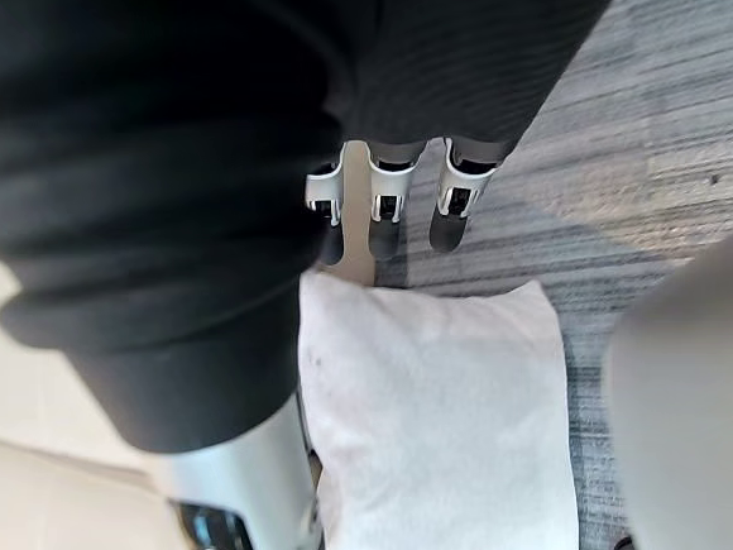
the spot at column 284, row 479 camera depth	7.5 cm
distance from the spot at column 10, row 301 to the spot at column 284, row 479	5.5 cm
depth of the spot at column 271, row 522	7.4 cm
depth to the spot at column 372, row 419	33.4 cm
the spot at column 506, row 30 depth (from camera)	6.5 cm
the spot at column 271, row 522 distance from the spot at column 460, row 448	33.7 cm
